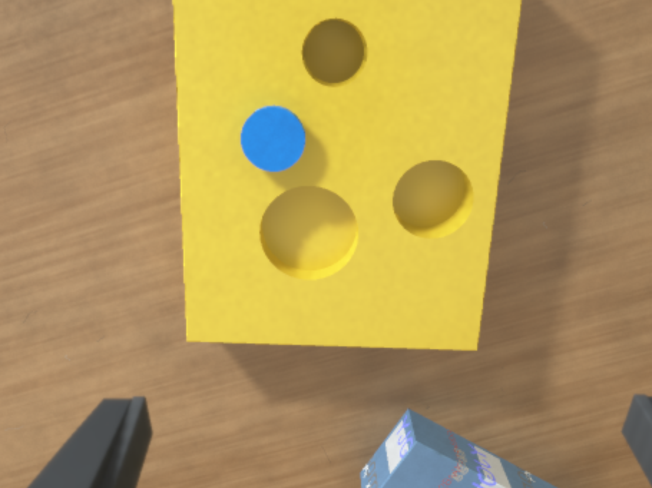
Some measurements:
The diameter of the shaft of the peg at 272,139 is 0.027 metres.
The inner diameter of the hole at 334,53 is 0.027 metres.
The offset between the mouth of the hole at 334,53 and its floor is 0.025 metres.
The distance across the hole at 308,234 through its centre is 0.045 metres.
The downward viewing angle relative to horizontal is 72 degrees.
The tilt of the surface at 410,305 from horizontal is 0 degrees.
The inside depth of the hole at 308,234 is 0.012 metres.
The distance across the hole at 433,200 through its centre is 0.036 metres.
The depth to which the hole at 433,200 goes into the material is 0.018 metres.
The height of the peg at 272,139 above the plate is 0.007 metres.
